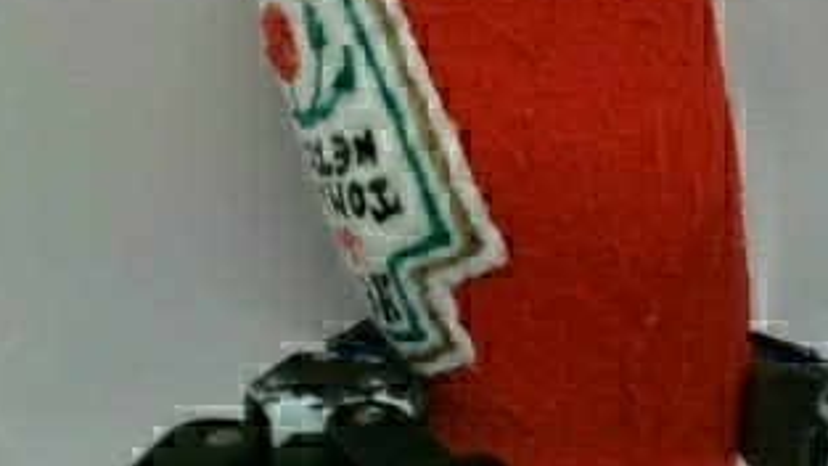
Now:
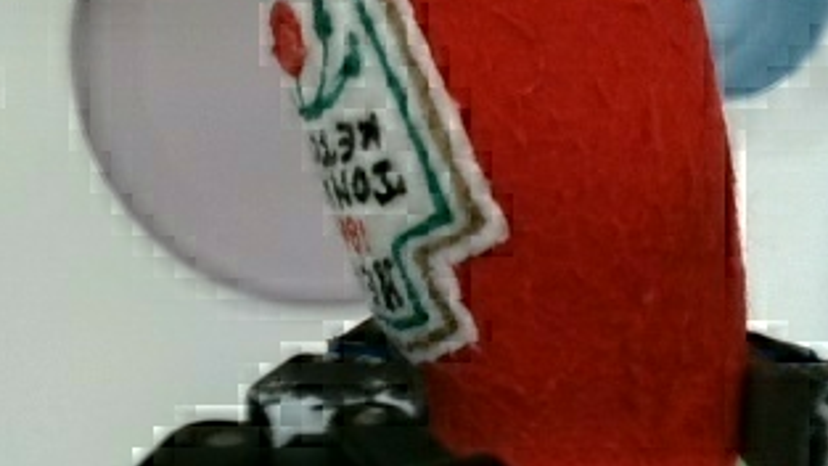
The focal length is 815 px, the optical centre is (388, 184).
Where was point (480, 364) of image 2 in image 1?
moved
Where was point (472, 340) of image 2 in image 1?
moved
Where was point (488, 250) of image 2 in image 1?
moved
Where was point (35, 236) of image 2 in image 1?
out of view
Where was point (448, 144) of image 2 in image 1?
moved
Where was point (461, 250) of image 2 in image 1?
moved
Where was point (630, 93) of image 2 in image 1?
moved
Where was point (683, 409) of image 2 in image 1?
moved
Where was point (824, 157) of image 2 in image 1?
out of view
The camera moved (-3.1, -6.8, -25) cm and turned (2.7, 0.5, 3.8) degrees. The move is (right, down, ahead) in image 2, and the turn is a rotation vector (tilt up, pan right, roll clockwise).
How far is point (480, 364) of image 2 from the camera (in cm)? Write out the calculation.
Same point in image 1: it moved, so can't triangulate
Estimated depth ≈ 13.4 cm
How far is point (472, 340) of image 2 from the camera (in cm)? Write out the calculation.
Same point in image 1: it moved, so can't triangulate
Estimated depth ≈ 13.4 cm
